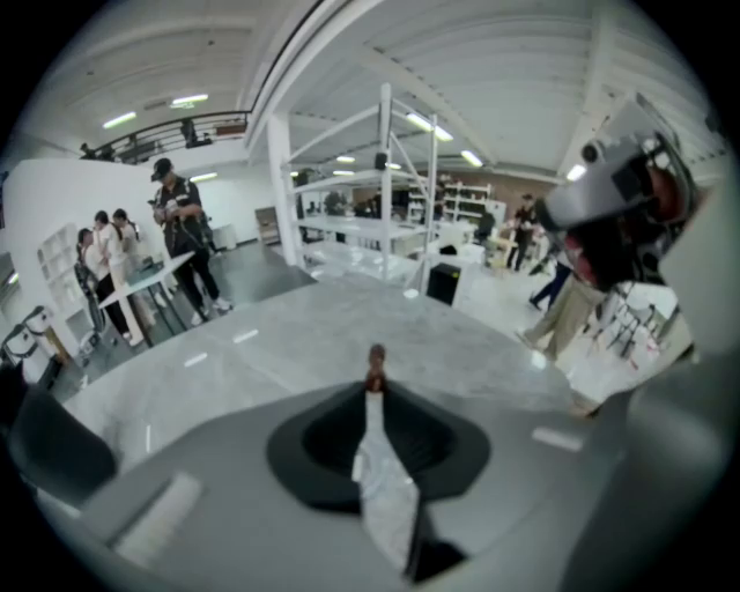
Prompt: camera to pixel <256, 323> distance pls
Round it.
Response: 0.3 meters

Prompt: camera to pixel <354, 302> distance pls
Round it.
Response: 0.4 meters

Prompt: camera to pixel <490, 211> distance pls
Round it.
Response: 4.3 meters

